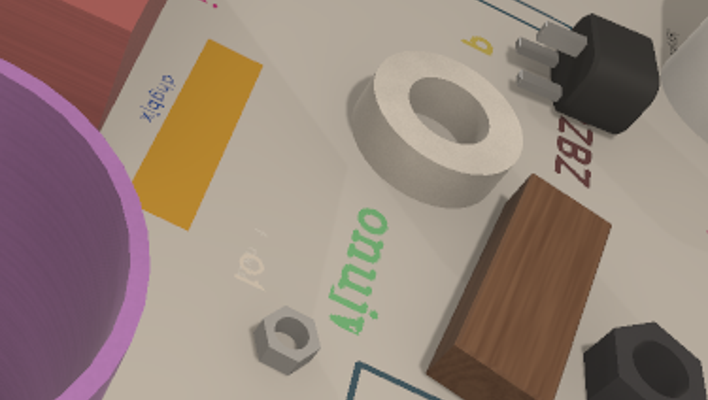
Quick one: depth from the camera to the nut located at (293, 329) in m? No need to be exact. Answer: about 0.28 meters
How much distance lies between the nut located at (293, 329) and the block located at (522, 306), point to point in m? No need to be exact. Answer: about 0.07 meters
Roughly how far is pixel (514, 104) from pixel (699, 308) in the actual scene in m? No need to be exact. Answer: about 0.10 meters
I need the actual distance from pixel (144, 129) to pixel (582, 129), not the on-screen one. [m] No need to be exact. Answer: about 0.19 meters
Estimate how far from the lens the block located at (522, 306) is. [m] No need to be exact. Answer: about 0.31 meters
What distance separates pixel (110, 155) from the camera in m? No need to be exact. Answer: about 0.15 meters
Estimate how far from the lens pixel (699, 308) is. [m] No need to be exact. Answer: about 0.38 meters
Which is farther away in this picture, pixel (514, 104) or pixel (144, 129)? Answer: pixel (514, 104)
